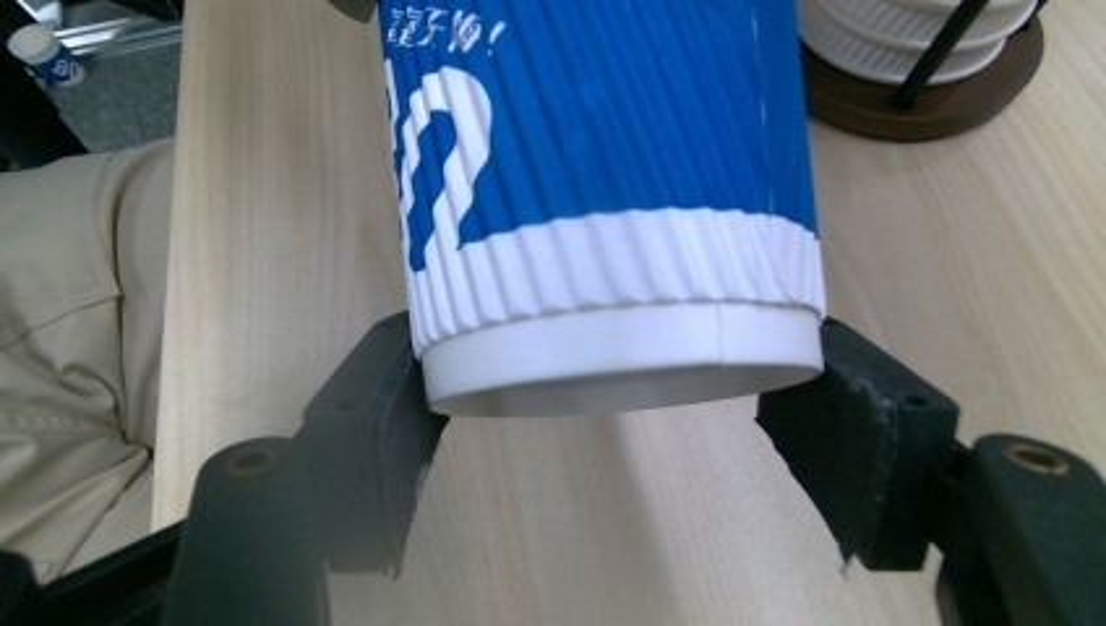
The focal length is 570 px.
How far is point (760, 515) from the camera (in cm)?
16.0
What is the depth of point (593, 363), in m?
0.061
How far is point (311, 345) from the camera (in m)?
0.185
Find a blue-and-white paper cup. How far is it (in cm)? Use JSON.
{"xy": [616, 293], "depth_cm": 6.1}
